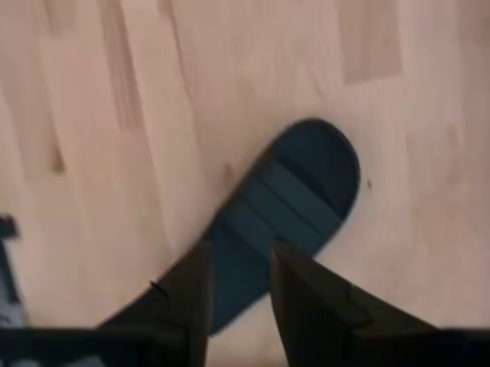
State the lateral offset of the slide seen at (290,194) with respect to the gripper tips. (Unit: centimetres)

right 6.1

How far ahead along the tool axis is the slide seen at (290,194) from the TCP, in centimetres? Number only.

18.1

